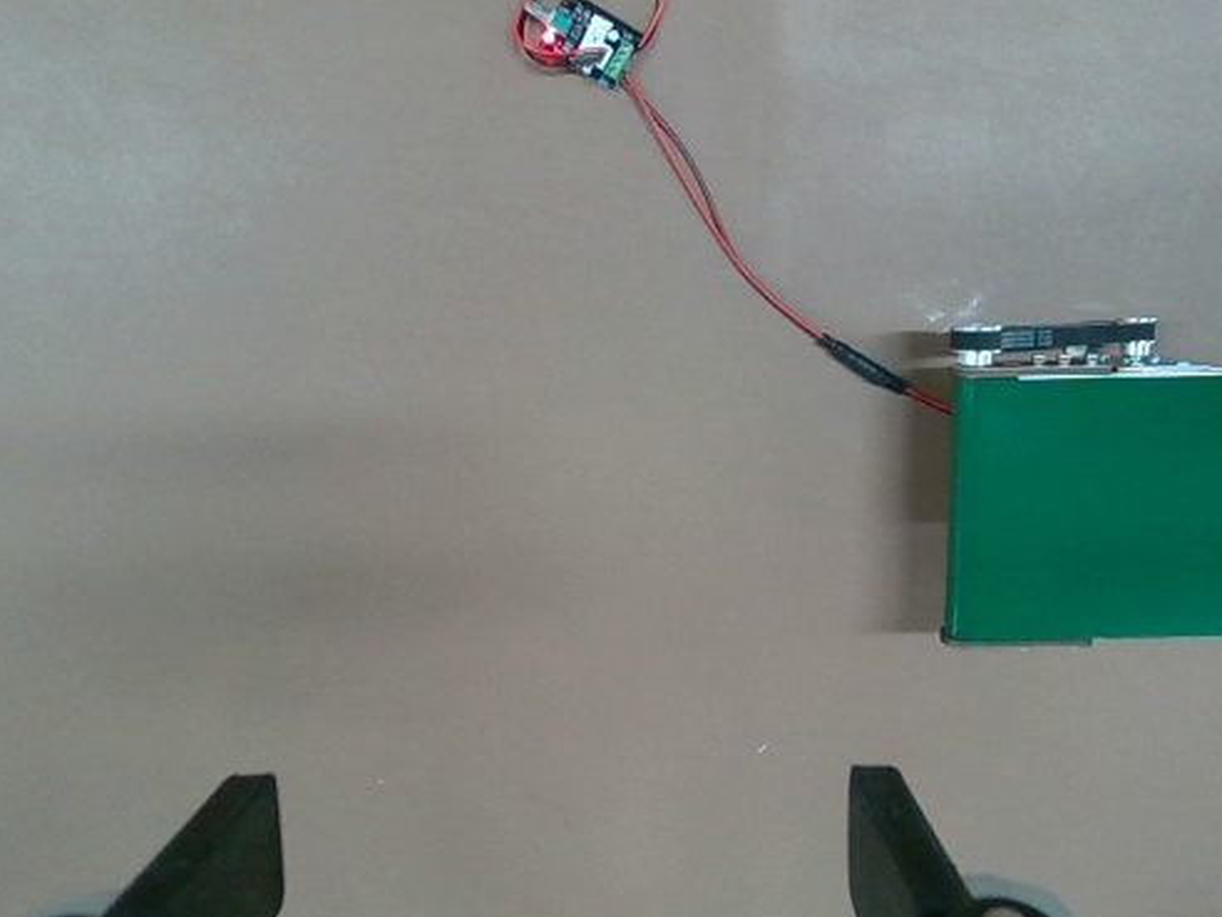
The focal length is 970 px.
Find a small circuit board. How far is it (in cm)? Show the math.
Pixel: (587, 31)
Edge pixels: (549, 16), (626, 62)
Span in pixels = √((626 − 549)² + (62 − 16)²) = 90 px
Real span ≈ 4.9 cm
Distance = focal length × real span ÷ span in pixels = 970 × 4.9 ÷ 90 = 52.8 cm
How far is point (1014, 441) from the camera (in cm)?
51.6
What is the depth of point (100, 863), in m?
0.644
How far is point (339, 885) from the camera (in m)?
0.645
